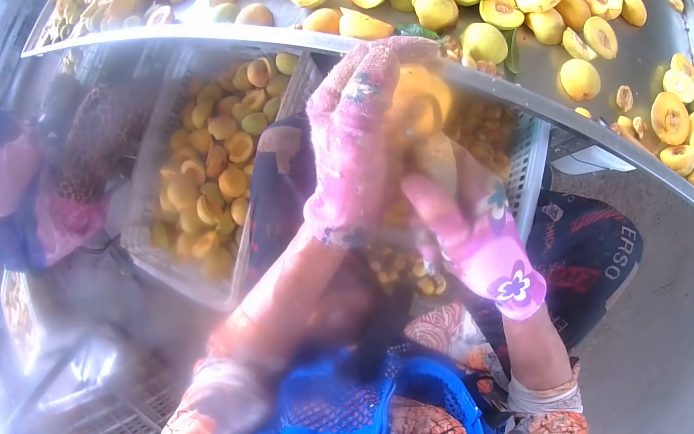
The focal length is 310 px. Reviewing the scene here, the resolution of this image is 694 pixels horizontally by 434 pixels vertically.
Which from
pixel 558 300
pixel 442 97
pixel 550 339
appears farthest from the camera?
pixel 558 300

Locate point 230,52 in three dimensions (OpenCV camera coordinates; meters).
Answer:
(-0.281, -0.382, 0.619)

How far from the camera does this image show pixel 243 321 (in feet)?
0.877

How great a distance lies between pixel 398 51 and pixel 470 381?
0.341 m

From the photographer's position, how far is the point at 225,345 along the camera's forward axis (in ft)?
0.886

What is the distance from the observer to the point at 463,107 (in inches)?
23.47

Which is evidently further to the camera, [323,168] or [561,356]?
[561,356]

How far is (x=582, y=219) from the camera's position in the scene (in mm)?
273

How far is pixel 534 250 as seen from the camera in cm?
32.8

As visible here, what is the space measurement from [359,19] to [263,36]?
0.451ft

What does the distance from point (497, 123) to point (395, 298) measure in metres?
0.436

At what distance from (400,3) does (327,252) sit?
0.331 metres

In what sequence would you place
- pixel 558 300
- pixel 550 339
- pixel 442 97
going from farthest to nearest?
pixel 558 300
pixel 550 339
pixel 442 97

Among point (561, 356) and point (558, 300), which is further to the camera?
point (558, 300)

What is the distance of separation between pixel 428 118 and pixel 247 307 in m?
0.222

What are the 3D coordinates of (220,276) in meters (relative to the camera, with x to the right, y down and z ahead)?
(-0.268, 0.123, 0.608)

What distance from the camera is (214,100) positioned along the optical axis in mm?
611

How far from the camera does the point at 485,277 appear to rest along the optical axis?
0.189 meters

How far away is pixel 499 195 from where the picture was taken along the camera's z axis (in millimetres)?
187

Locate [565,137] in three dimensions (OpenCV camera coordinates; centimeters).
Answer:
(33.1, -12.3, 37.7)

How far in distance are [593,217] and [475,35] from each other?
24.8 cm

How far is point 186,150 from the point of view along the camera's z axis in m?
0.594

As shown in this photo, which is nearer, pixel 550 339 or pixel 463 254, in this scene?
pixel 463 254
